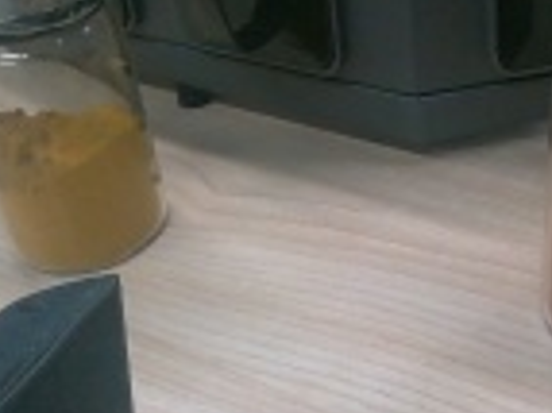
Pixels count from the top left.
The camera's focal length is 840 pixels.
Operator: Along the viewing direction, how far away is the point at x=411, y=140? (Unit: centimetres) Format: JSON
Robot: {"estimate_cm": 36.4}
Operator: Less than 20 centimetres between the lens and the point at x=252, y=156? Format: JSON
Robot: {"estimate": false}
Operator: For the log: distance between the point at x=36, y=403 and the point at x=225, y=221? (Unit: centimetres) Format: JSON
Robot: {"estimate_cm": 27.4}
